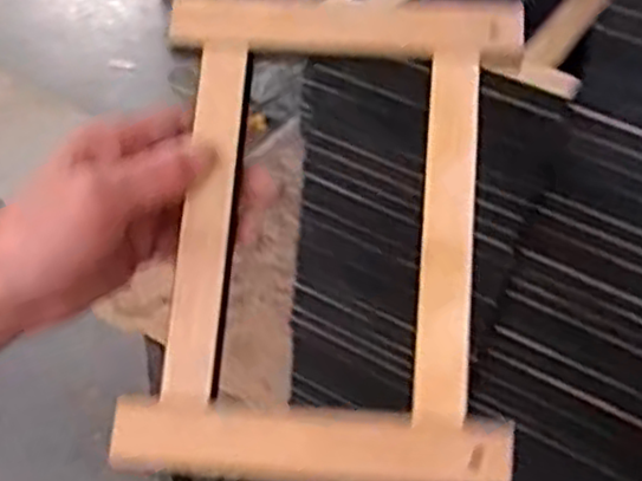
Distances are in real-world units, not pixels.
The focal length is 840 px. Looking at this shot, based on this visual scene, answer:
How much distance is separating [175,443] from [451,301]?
142 mm

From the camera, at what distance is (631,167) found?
54.4cm

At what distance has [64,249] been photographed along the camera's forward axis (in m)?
0.382

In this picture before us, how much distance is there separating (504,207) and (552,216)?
3.4 centimetres

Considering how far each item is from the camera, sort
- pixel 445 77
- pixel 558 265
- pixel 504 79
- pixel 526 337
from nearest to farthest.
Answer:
pixel 445 77
pixel 504 79
pixel 558 265
pixel 526 337

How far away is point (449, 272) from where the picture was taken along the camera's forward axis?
15.50 inches

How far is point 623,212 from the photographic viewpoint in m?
0.567

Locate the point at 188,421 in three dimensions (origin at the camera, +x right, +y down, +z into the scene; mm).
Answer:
(-61, 83, 385)

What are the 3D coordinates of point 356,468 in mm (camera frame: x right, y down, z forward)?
(16, 102, 377)

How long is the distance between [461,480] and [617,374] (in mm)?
346

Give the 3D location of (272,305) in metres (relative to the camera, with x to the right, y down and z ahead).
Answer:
(-0.066, 0.088, 1.146)

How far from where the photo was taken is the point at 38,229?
1.223ft

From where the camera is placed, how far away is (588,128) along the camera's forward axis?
1.776 ft

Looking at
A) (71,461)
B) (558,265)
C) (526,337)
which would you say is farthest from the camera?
(71,461)

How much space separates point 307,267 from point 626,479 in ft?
1.107

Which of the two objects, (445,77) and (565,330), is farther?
(565,330)

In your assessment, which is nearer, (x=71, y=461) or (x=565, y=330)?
(x=565, y=330)

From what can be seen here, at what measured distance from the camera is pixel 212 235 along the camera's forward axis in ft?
1.346

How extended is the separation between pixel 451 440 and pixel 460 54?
18.6 cm

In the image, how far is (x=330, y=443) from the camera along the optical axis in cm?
38.0

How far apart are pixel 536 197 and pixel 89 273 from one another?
0.322 metres

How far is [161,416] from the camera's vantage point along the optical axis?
387 mm

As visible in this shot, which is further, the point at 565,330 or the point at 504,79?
the point at 565,330
